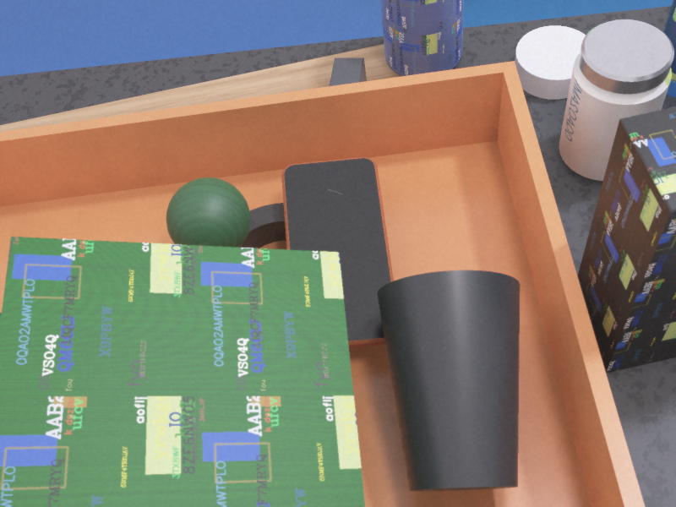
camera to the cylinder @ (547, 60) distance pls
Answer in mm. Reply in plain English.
631 millimeters.
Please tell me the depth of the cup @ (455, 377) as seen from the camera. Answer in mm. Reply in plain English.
It's about 423 millimeters away.
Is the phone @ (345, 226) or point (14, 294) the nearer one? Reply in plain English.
Point (14, 294) is closer to the camera.
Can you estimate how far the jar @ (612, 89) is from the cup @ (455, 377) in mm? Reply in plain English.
~224 millimeters
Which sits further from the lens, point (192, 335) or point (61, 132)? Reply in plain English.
Point (61, 132), by depth.
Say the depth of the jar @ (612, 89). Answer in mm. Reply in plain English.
It's about 510 millimeters away.
